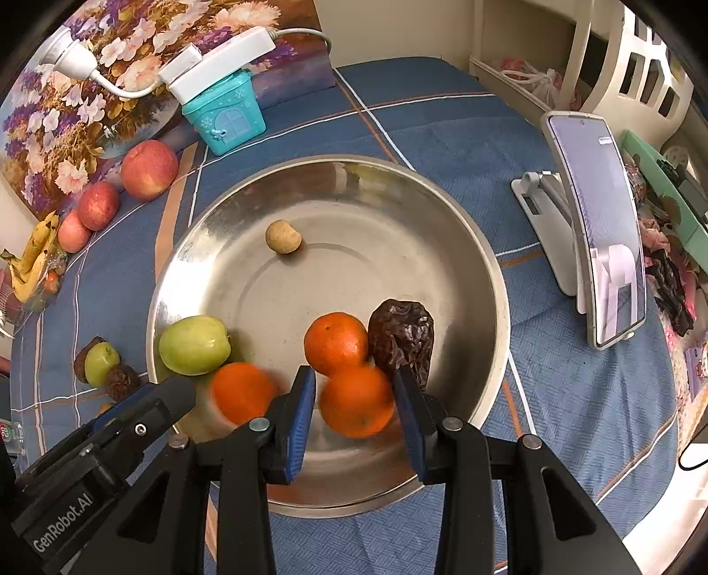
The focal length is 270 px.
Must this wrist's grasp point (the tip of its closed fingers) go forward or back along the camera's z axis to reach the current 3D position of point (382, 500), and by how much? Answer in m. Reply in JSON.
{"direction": "back", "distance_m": 0.028}

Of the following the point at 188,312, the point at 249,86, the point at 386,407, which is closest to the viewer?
the point at 386,407

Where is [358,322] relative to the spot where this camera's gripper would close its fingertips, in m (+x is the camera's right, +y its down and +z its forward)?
(0.002, -0.027, 0.010)

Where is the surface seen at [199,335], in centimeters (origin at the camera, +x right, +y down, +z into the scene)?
(-9.1, 1.9, 14.3)

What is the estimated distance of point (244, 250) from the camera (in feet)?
0.634

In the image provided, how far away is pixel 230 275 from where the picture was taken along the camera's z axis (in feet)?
0.619

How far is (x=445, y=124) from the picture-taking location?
21.8 centimetres

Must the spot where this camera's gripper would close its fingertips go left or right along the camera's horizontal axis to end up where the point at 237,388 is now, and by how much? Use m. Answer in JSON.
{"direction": "left", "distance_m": 0.062}

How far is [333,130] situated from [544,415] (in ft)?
0.978

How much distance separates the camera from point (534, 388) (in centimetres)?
13.3

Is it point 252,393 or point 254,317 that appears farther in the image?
point 254,317

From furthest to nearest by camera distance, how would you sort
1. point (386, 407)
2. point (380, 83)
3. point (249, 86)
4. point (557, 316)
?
point (380, 83) > point (249, 86) > point (557, 316) > point (386, 407)

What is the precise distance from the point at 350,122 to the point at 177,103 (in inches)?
9.26

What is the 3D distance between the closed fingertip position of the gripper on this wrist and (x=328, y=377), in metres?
0.015

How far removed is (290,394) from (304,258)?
4.44 inches

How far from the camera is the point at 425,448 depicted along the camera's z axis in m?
0.071

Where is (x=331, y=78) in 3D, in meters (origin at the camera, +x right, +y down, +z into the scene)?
(-0.028, -0.293, 0.261)

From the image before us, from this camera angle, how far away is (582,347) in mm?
135

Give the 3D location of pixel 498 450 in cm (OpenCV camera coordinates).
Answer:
(4.6, 4.6, 6.8)

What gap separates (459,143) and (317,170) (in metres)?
0.137

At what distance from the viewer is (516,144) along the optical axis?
20.1cm

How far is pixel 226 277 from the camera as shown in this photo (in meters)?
0.188

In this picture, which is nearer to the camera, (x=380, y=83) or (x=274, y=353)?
(x=274, y=353)

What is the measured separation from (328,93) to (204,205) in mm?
212

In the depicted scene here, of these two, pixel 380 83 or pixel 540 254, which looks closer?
pixel 540 254

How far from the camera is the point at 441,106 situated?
0.231 metres

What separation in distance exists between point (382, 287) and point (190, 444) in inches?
5.40
